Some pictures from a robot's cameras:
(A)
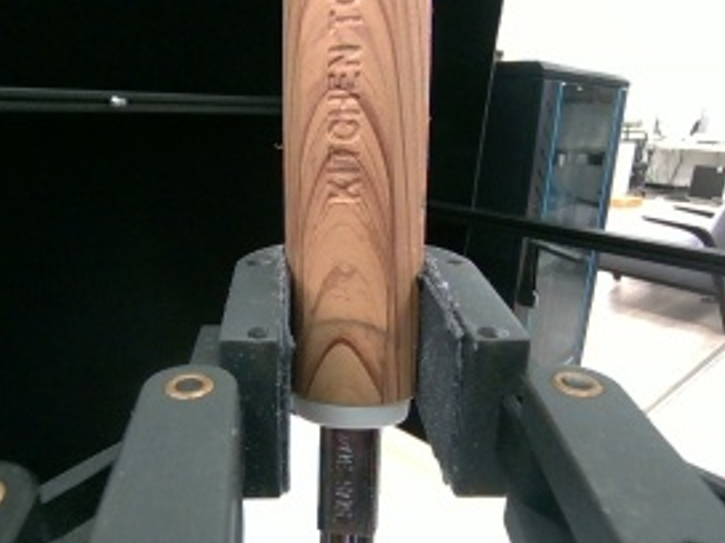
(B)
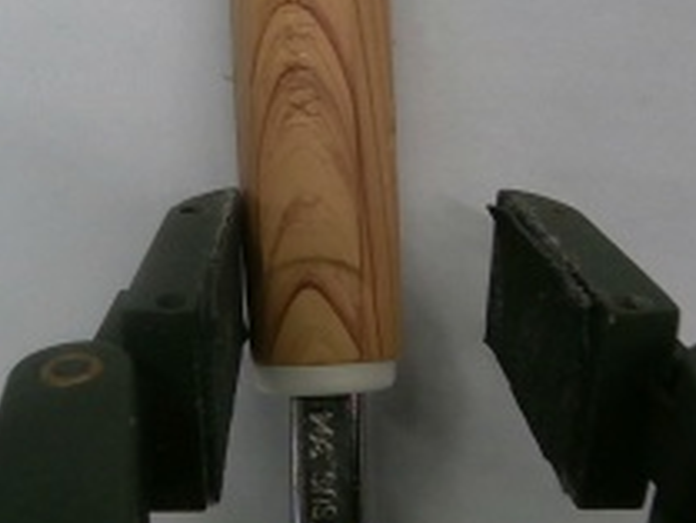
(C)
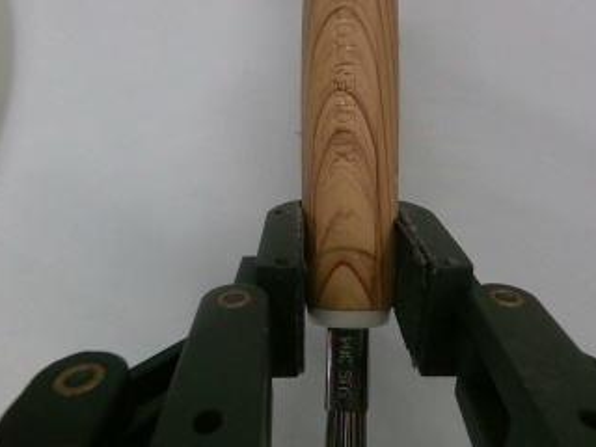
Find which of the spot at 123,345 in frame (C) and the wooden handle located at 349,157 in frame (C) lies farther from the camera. The spot at 123,345 in frame (C) lies farther out.
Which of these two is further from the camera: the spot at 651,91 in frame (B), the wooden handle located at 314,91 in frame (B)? That's the spot at 651,91 in frame (B).
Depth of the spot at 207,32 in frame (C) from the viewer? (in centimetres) The spot at 207,32 in frame (C) sits about 14 centimeters away.
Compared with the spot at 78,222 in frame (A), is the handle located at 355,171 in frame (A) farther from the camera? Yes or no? No.
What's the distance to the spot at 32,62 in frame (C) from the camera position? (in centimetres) Maybe 14 centimeters.
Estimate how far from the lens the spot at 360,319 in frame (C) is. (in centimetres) Roughly 9 centimeters.
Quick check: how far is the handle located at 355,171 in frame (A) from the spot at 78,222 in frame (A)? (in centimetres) The distance is about 118 centimeters.
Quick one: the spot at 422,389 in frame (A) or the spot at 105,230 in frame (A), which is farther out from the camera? That's the spot at 105,230 in frame (A).
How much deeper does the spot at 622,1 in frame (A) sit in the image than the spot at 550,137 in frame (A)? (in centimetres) The spot at 622,1 in frame (A) is 281 centimeters farther back.
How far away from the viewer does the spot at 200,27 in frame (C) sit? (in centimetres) 14 centimeters, roughly.
